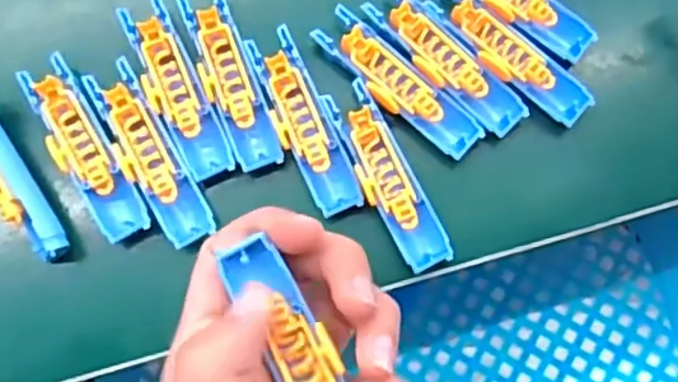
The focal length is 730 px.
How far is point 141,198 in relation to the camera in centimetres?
28.3

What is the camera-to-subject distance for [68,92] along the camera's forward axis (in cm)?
28.7

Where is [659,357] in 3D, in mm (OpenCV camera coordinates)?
(169, 86, 383)

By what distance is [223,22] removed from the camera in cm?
29.1

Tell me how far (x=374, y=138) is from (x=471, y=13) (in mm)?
65

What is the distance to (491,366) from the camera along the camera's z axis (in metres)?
0.388

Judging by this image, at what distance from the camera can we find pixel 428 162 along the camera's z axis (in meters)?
0.294

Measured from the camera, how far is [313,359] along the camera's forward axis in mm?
223

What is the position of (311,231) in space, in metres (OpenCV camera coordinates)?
(-0.008, 0.011, 0.221)

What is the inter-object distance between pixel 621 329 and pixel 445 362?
0.309 feet

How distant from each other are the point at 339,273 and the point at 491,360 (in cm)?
19.9

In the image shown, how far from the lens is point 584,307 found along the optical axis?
388 millimetres

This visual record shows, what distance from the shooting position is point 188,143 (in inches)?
11.28

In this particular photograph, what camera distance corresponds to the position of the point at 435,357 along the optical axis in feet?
1.277

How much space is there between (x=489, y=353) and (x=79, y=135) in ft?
0.757

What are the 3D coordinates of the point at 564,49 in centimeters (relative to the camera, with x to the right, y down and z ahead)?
(9.3, -5.9, 29.3)
